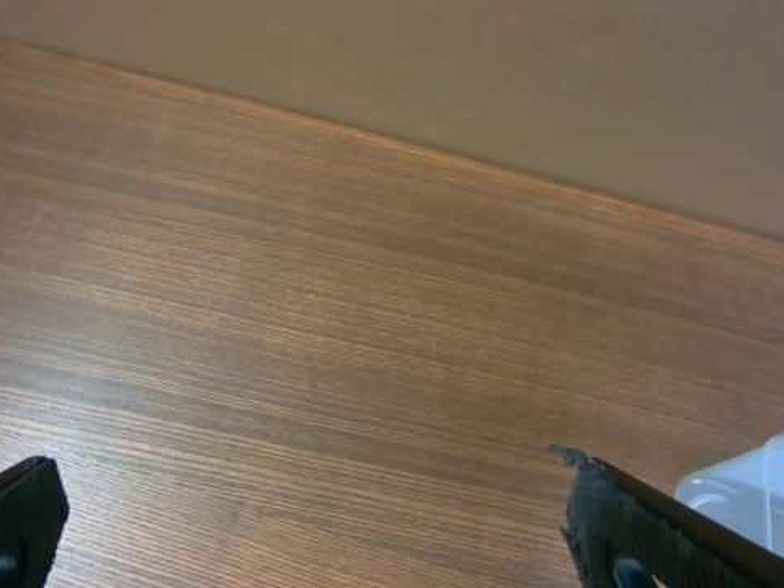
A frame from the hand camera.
[request] Estimate how much forward motion is left before the fingertips come level with the container at column 766, row 492. Report lengths in m. Roughly is fine. Tell me briefly.
[reply] 0.13 m.
[request] Move the jaws to point at the container at column 766, row 492: how far each way in m? Roughly is fine. Tell me briefly.
[reply] About 0.23 m right and 0.14 m down.
